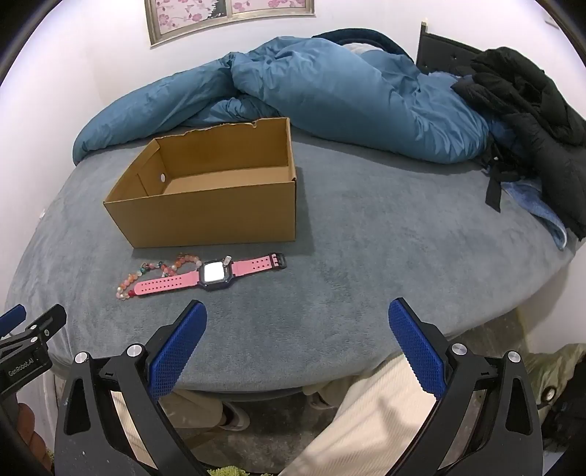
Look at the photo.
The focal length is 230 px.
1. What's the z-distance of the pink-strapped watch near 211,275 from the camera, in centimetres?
about 28.9 centimetres
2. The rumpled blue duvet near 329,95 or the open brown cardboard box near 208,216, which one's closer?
the open brown cardboard box
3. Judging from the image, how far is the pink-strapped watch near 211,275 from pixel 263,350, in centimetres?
about 12.3 centimetres
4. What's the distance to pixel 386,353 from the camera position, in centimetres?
about 23.5 centimetres
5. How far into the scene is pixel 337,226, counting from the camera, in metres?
about 0.366 metres
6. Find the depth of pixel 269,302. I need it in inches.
about 11.0 inches
